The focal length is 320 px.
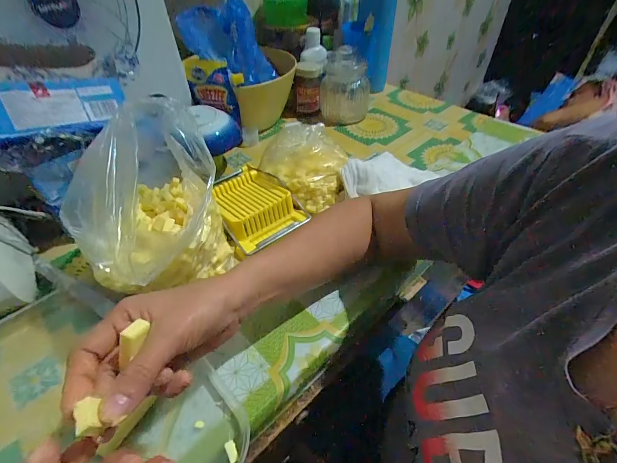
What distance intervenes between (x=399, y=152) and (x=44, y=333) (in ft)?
2.018

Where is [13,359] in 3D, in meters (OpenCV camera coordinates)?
(-0.329, 0.143, 0.352)

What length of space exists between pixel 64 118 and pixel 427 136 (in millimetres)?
635

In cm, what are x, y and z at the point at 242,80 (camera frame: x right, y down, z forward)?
(-12.0, -27.3, 57.0)

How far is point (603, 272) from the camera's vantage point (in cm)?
17.9

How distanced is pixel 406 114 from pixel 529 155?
0.551 meters

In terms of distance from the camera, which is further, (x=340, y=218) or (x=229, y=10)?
(x=229, y=10)

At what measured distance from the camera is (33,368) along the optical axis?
34.4cm

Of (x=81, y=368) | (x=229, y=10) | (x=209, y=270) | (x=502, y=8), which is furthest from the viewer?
(x=502, y=8)

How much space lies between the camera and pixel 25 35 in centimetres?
39.7

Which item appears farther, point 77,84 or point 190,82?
point 190,82

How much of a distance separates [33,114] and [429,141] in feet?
2.143

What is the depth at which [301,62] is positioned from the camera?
0.722m

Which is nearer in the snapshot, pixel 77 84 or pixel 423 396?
pixel 423 396

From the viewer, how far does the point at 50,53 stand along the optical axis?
16.04 inches

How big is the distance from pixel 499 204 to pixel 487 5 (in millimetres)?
2205

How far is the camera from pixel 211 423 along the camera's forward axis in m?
0.298

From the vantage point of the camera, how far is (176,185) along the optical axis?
410 millimetres

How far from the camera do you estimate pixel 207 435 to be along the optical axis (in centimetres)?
29.1

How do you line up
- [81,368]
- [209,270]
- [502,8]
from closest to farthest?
[81,368] < [209,270] < [502,8]

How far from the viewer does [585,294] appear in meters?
0.180

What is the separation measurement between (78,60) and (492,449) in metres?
0.612

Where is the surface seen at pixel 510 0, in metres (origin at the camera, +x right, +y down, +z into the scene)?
(1.243, -1.418, 1.935)
